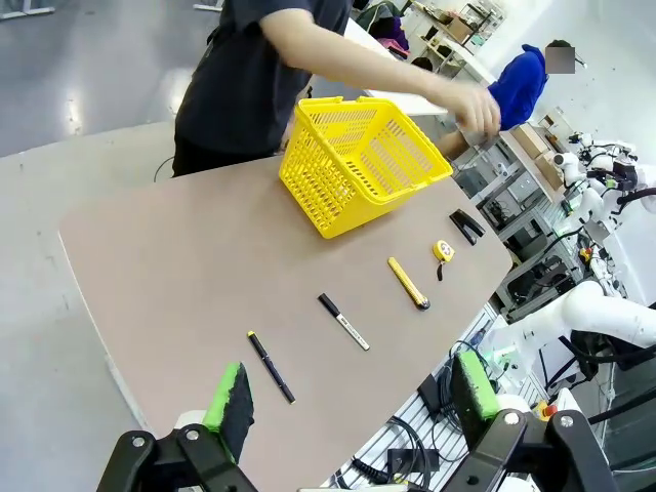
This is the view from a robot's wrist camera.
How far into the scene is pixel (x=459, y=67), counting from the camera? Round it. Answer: Roughly 370 centimeters.
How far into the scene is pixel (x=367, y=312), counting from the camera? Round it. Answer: Roughly 73 centimeters.
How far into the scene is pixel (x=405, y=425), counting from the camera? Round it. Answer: Roughly 77 centimeters.
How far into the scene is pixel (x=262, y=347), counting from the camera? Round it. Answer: Roughly 58 centimeters.
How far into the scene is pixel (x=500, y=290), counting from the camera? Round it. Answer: Roughly 252 centimeters.
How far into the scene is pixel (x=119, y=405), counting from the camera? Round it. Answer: Roughly 107 centimeters.
